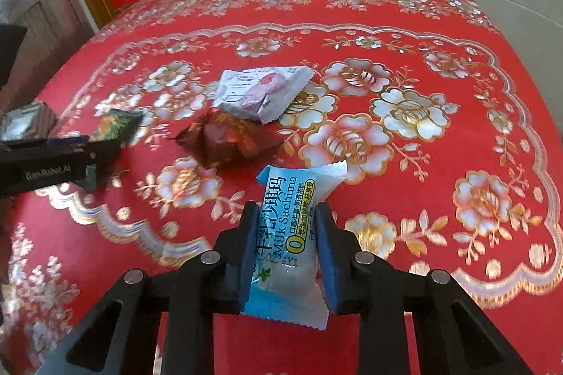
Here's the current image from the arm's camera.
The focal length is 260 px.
Operator: To bring the camera into contact with one of the white-pink packet near (262, 89) or the light blue Milk Sachima packet near (288, 244), which needs more travel?
Robot: the white-pink packet
Operator: Reading the image from its top edge downward, does the light blue Milk Sachima packet near (288, 244) come after the white-pink packet near (262, 89)?
Robot: yes
